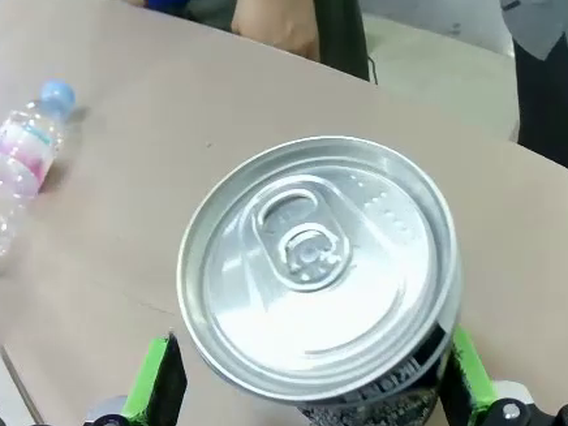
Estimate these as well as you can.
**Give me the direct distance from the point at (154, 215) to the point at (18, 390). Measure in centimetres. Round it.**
14 centimeters

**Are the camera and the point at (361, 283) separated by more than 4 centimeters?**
yep

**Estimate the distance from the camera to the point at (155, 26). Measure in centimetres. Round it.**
45 centimeters

